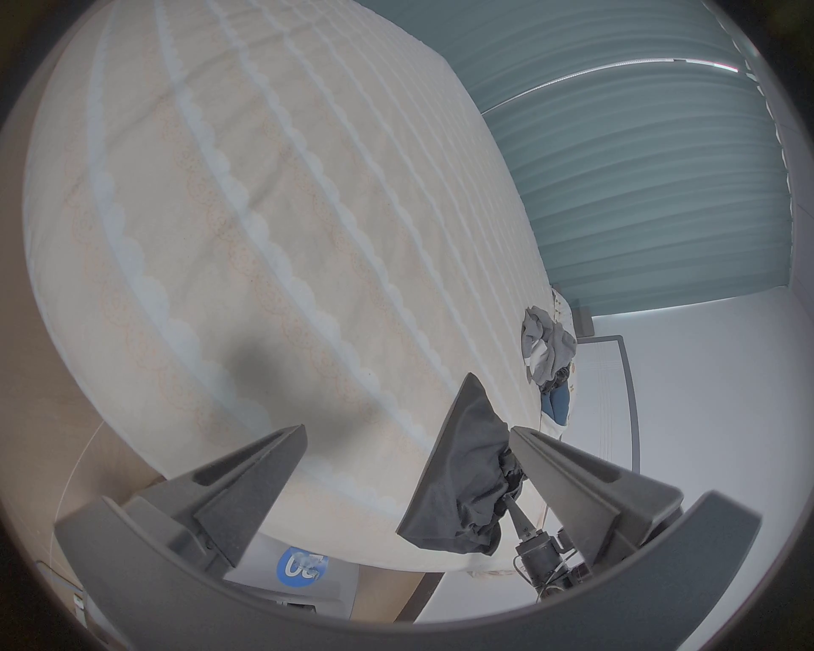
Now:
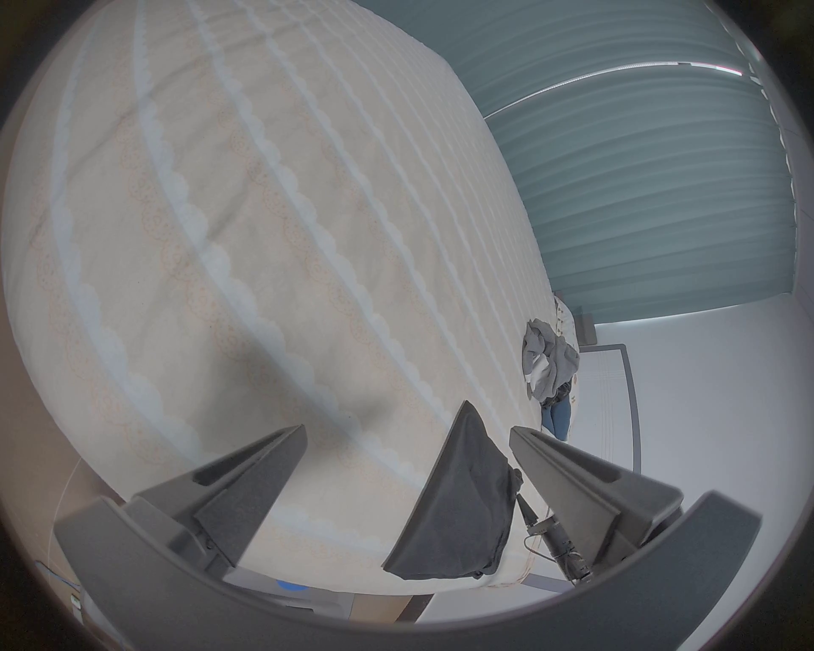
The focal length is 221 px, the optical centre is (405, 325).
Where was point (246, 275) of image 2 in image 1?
[282, 240]
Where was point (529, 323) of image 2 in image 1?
[528, 310]
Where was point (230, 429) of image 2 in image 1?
[264, 376]
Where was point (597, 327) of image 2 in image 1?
[594, 319]
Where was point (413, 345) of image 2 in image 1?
[423, 315]
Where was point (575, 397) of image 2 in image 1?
[573, 386]
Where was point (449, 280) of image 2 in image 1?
[453, 261]
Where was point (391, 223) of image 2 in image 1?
[402, 207]
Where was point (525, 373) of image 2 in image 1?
[525, 356]
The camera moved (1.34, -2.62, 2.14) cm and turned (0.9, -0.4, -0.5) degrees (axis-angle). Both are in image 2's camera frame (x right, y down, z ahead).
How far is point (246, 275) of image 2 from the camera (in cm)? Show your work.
In image 1: (282, 240)
Lens distortion: too large to triangulate
Estimated depth ≈ 11.3 cm
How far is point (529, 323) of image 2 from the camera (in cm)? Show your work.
In image 1: (528, 310)
Lens distortion: too large to triangulate
Estimated depth ≈ 57.4 cm
